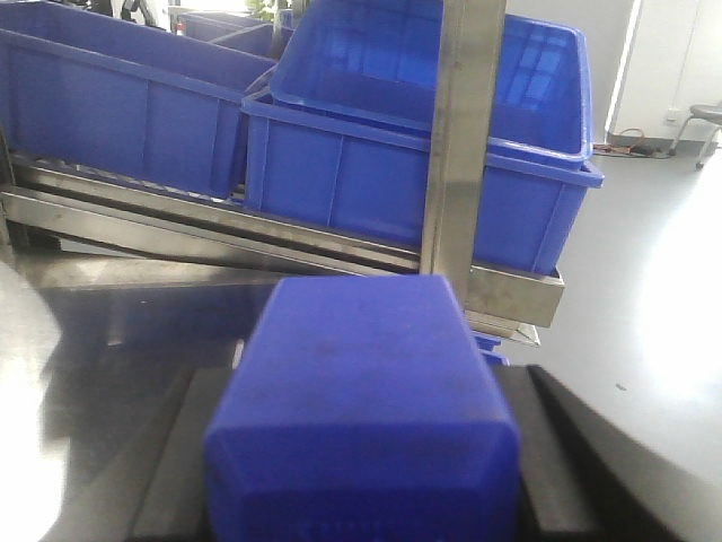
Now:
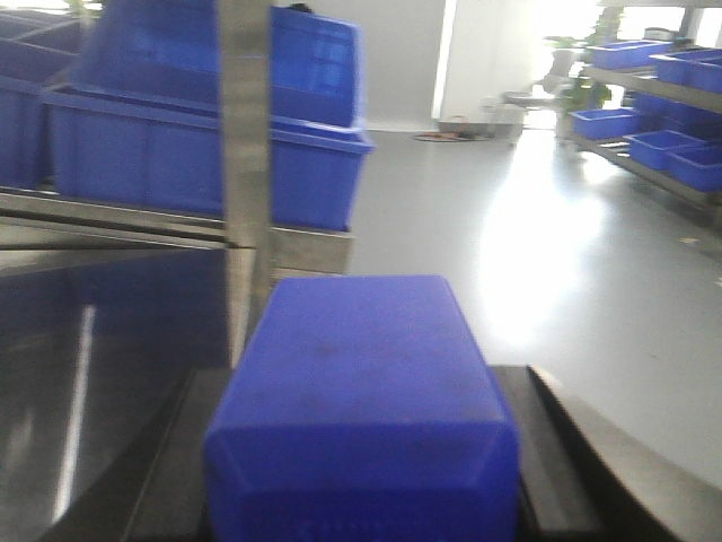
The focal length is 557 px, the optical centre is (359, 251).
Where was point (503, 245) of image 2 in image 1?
[690, 284]
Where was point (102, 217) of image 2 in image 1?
[288, 237]
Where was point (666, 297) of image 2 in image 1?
out of view
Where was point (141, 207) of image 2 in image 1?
[328, 229]
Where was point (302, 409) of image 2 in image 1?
on the gripper
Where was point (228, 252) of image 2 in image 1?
hidden
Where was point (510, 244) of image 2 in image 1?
[699, 283]
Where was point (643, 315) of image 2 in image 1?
out of view
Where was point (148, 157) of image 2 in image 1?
[342, 176]
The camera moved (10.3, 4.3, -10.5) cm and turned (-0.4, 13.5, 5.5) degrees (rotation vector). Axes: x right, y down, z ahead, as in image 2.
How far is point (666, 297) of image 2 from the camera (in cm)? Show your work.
Match in image 1: out of view, so can't triangulate
Depth by eye ≈ 225.0 cm
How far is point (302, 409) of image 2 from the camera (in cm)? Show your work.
Match in image 1: it moves with the camera, so can't triangulate
Depth by eye ≈ 7.8 cm
